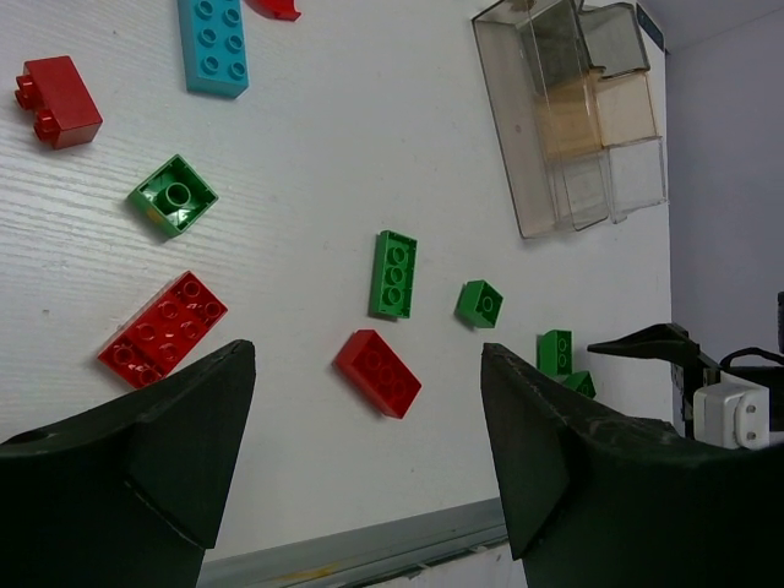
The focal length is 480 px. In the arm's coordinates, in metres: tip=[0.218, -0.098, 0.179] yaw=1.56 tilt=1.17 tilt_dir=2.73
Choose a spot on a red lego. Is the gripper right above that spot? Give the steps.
Red lego: at (53, 91)
Going straight down, the gripper lands at: (178, 355)
Gap right in the image ~ -0.074 m
Gap up in the image ~ 0.118 m
Image right, in the arm's axes = (cos(yaw), sin(yaw)) = (cos(1.56), sin(1.56)) = (0.011, 1.000)
Image up, in the arm's axes = (-sin(yaw), cos(yaw)) = (-1.000, 0.011)
Move = gap right * image right + gap up * image up = -0.074 * (0.011, 1.000) + 0.118 * (-1.000, 0.011) = (-0.119, -0.073) m
New position = tip + move = (0.218, -0.098) + (-0.119, -0.073) = (0.099, -0.171) m
Length of the move = sqrt((-0.119)**2 + (-0.073)**2) = 0.140 m
Lined up (within 0.02 m)? 0.140 >= 0.02, so no
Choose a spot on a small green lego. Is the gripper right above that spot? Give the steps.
Small green lego: at (480, 300)
Going straight down, the gripper lands at: (178, 355)
Gap right in the image ~ 0.244 m
Gap up in the image ~ 0.049 m
Image right, in the arm's axes = (cos(yaw), sin(yaw)) = (cos(1.56), sin(1.56)) = (0.011, 1.000)
Image up, in the arm's axes = (-sin(yaw), cos(yaw)) = (-1.000, 0.011)
Move = gap right * image right + gap up * image up = 0.244 * (0.011, 1.000) + 0.049 * (-1.000, 0.011) = (-0.046, 0.245) m
New position = tip + move = (0.218, -0.098) + (-0.046, 0.245) = (0.172, 0.147) m
Length of the move = sqrt((-0.046)**2 + 0.245**2) = 0.249 m
Lined up (within 0.02 m)? 0.249 >= 0.02, so no
